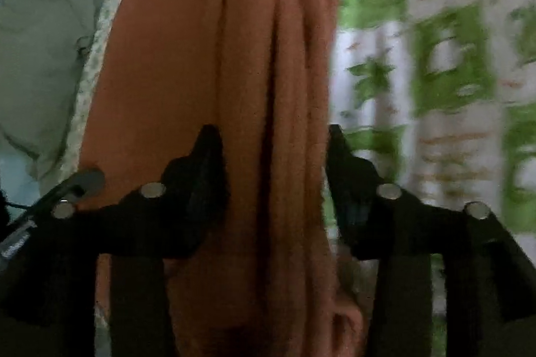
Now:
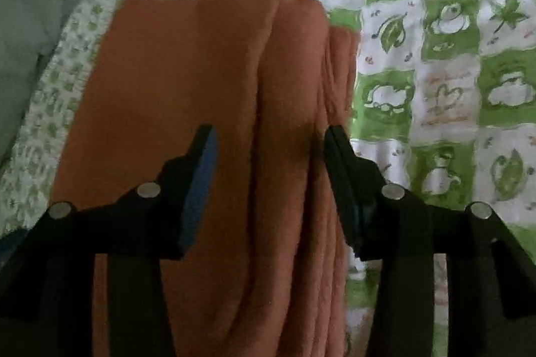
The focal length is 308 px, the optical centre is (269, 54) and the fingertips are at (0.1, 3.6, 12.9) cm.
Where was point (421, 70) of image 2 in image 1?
out of view
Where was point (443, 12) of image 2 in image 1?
out of view
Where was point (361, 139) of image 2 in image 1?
[357, 28]
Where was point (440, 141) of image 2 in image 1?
[443, 9]
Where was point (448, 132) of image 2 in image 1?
out of view
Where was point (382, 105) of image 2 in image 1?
out of view
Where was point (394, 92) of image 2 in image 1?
out of view
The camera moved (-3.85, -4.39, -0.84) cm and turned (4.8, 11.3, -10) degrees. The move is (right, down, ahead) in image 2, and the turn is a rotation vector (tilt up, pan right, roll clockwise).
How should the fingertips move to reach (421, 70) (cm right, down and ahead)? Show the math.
In image 1: out of view, so can't triangulate
Estimated depth ≈ 16.9 cm
Right of the camera ≈ 9.2 cm
Down from the camera ≈ 1.0 cm
From the fingertips = (right, down, depth) − fingertips = (9.2, 1.0, 16.9) − (0.1, 3.6, 12.9) = (9.1, -2.6, 4.0) cm
Would the fingertips close on that exact spot? no
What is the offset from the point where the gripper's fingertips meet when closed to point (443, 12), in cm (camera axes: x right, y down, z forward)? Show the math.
In image 1: out of view, so can't triangulate
Estimated depth ≈ 17.1 cm
Right of the camera ≈ 11.0 cm
Down from the camera ≈ -2.7 cm
From the fingertips = (right, down, depth) − fingertips = (11.0, -2.7, 17.1) − (0.1, 3.6, 12.9) = (10.9, -6.3, 4.2) cm
Would the fingertips close on that exact spot? no
